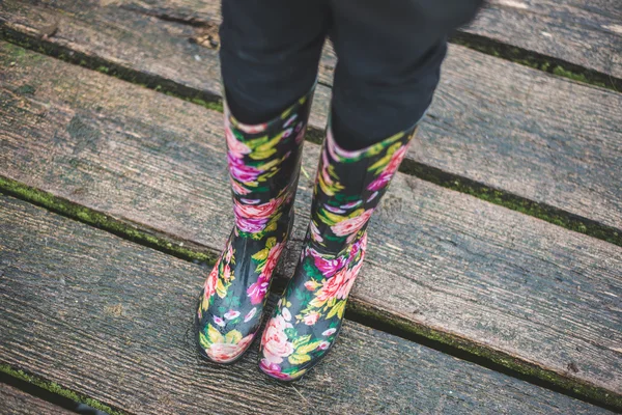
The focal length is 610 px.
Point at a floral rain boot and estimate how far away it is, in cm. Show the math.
Location: (252, 229)
Opposite edges: (219, 362), (306, 94)
Apparent size = √((306 - 219)² + (362 - 94)²) = 282 px
True size ≈ 37.0 cm
Distance = focal length × true size / apparent size = 610 × 37.0 / 282 = 80.0 cm
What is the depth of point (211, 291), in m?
0.822
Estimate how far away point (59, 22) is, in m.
1.056
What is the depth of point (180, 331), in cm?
83.9
